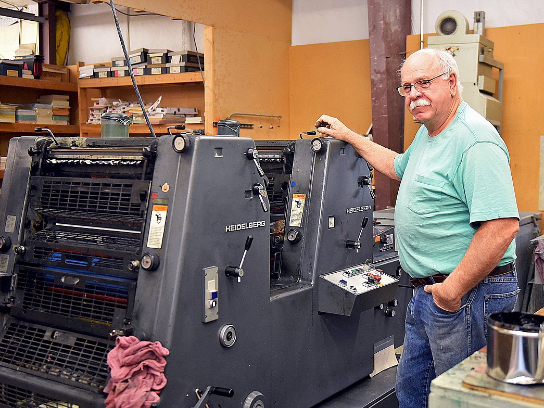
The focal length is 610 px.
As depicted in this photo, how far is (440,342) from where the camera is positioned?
1.99 m

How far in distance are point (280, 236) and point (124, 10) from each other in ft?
17.2

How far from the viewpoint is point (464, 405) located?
4.35 ft

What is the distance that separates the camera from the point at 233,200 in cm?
203

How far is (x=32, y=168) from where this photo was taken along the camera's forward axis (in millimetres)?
2304

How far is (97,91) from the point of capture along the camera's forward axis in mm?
6914

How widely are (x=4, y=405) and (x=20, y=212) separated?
69 centimetres

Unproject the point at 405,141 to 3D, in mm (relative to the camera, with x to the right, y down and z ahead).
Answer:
(1129, -527, 5153)

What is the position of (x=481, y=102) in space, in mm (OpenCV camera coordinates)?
(1491, -725, 4344)

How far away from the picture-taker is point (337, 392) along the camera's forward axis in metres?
2.63

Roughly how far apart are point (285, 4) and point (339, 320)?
441 centimetres

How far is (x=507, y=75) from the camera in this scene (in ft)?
16.3

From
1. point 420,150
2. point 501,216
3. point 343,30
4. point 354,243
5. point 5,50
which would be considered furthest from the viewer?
point 5,50

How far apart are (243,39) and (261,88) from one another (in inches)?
20.3

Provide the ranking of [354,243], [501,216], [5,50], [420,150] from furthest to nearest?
[5,50] > [354,243] > [420,150] > [501,216]

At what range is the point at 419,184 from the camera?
1993 millimetres

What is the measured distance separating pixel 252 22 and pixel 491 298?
4.47m

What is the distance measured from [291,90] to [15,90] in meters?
3.15

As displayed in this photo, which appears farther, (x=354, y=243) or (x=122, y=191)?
(x=354, y=243)

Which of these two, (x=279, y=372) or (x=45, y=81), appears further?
(x=45, y=81)

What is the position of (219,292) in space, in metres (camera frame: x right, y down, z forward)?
(-0.17, 0.29, 1.98)

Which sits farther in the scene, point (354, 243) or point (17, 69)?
point (17, 69)

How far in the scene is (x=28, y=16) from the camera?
22.6ft
